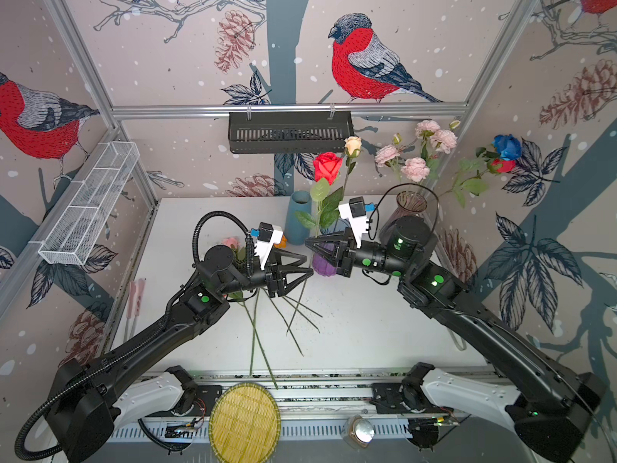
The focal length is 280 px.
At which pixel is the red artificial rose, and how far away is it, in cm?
(468, 179), 81.4 cm
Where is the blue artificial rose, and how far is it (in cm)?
(508, 147), 72.9 cm
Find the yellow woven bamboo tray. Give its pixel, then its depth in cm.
(245, 423), 70.4 cm
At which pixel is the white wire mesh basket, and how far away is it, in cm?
(69, 245), 70.2 cm
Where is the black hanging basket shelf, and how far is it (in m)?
(278, 130), 1.103 m
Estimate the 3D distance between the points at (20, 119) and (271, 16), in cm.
69.3
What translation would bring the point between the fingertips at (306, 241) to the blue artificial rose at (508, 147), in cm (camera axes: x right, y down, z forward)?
54.1, -23.6, 13.2
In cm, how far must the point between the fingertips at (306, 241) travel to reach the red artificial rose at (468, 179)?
56.7
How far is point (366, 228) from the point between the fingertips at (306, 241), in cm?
12.5
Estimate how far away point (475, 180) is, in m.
0.80
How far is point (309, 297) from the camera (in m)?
0.95
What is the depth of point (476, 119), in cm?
95.8
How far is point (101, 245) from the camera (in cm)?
93.9
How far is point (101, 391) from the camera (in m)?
0.40
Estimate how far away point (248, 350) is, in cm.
83.3
